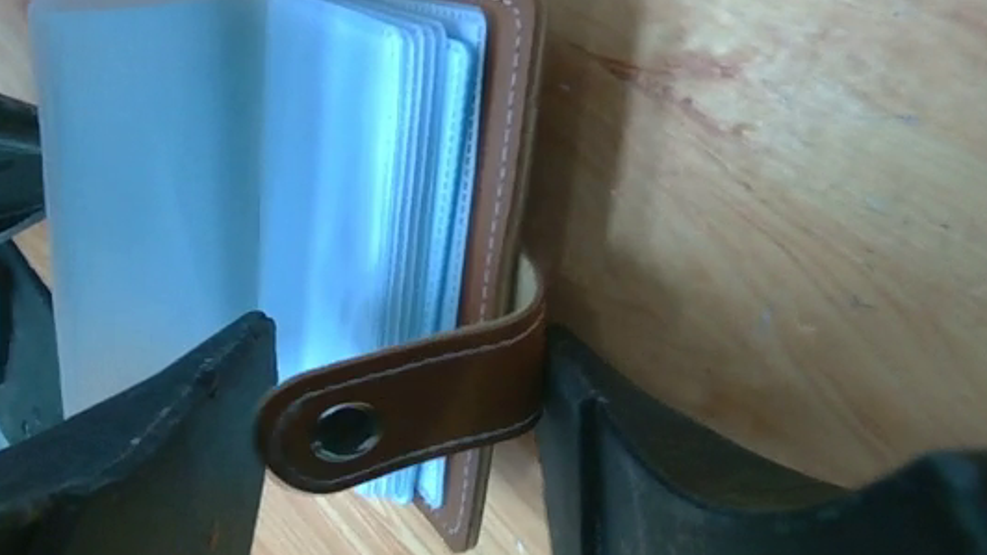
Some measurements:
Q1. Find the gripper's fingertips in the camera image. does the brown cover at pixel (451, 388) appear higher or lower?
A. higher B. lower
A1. B

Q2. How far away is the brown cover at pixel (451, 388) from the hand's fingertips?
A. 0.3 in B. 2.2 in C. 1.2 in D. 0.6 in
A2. C

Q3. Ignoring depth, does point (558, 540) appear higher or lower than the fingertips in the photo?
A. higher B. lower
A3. B

